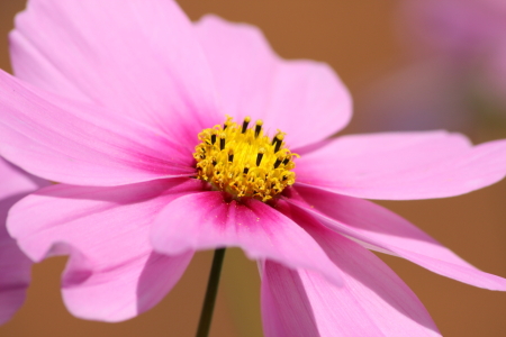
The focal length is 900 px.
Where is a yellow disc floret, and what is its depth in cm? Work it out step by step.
Location: (244, 160)
Endpoints: (196, 146), (295, 176)
Apparent span = sqrt((295 - 196)^2 + (176 - 146)^2) = 103 px
Real span: about 1.5 cm
Depth = focal length * real span / apparent span = 900 * 1.5 / 103 = 13.1 cm
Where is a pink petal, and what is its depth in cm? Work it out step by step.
Location: (102, 244)
Endpoints: (12, 210), (181, 273)
Apparent span = sqrt((181 - 12)^2 + (273 - 210)^2) = 180 px
Real span: about 2.2 cm
Depth = focal length * real span / apparent span = 900 * 2.2 / 180 = 11.0 cm
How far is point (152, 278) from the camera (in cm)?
10.8
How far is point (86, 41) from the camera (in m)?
0.137
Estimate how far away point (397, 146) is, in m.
0.155
